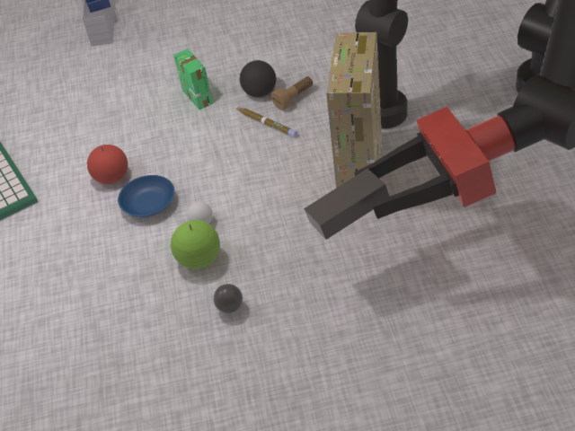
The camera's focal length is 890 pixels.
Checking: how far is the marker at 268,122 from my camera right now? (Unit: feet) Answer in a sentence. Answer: The marker at 268,122 lies at roughly 5.1 feet from the camera.
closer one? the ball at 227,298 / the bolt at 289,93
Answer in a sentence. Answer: Between the ball at 227,298 and the bolt at 289,93, the one closer to the camera is the ball.
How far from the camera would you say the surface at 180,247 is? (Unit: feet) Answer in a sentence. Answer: The range from the camera to the surface at 180,247 is 4.3 feet.
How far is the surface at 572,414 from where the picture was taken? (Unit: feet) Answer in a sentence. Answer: From the viewpoint of this photo, the surface at 572,414 is 3.7 feet away.
